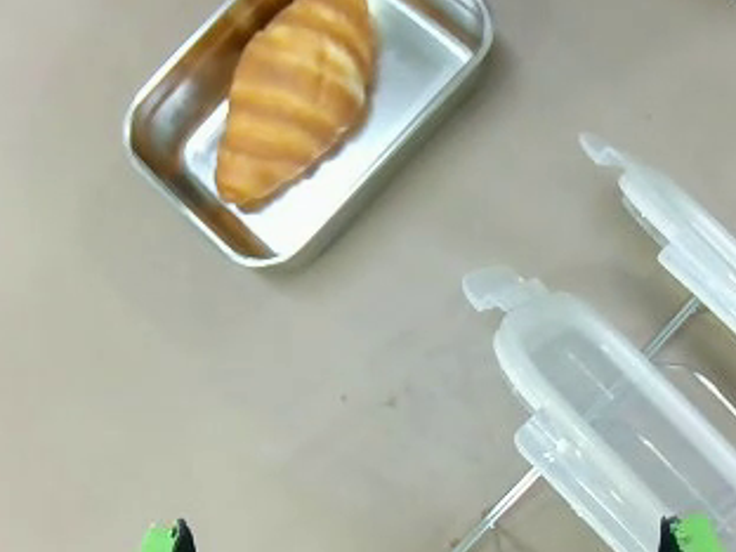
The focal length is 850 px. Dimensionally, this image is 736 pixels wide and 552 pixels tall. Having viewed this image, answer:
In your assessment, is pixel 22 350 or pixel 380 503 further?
pixel 22 350

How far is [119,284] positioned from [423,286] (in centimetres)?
17.7

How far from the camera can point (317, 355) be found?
45.7 centimetres

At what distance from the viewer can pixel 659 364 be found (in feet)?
1.410

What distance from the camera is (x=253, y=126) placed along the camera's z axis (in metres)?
0.447

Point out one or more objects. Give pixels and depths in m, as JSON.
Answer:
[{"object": "lids", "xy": [675, 444], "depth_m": 0.416}]

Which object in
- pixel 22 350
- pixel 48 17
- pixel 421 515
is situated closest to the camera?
pixel 421 515

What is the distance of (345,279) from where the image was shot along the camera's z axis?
0.462 meters

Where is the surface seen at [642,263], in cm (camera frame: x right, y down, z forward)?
(14.5, -0.7, 43.6)

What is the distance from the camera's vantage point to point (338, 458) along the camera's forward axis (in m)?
0.446

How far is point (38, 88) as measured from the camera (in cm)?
51.8

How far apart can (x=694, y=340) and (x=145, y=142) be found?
0.312 metres

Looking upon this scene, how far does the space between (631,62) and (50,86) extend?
35.7 cm

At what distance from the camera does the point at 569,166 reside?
451 millimetres

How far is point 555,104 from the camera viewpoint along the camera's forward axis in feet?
1.503

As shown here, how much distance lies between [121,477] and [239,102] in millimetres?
220

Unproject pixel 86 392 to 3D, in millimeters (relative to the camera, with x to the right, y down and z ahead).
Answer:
(-164, 68, 477)

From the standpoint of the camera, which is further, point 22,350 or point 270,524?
point 22,350
